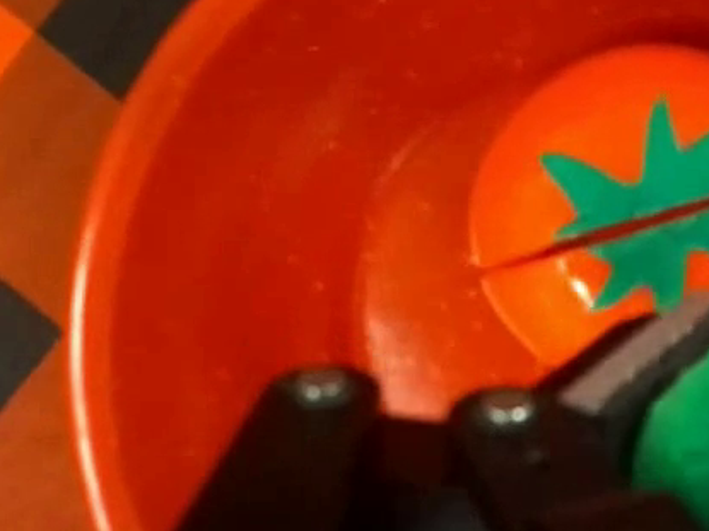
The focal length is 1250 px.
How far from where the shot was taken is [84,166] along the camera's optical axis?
249mm

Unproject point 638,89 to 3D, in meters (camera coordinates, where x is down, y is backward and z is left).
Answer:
(-0.028, -0.191, -0.044)

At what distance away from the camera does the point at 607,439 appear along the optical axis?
120mm

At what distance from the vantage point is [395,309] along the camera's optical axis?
0.784ft

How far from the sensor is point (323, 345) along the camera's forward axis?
23.6cm

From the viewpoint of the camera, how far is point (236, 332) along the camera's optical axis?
0.222 metres

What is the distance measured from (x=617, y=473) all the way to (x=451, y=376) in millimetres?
122

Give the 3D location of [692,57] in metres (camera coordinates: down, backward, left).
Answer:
(-0.033, -0.193, -0.054)

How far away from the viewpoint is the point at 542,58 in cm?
22.6

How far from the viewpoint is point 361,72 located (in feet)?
0.716

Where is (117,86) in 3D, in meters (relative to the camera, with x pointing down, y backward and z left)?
(-0.035, -0.246, 0.045)

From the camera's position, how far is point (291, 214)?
22.5cm

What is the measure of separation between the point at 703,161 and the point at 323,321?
8.1 centimetres

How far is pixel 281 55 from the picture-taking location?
204 mm

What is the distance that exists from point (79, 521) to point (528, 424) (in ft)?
0.510
